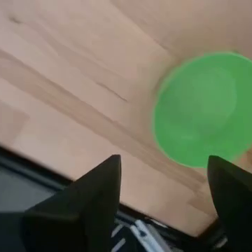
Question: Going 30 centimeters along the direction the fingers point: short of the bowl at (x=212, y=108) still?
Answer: Nope.

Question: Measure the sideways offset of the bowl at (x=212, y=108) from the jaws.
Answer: Something like 2.5 inches right.

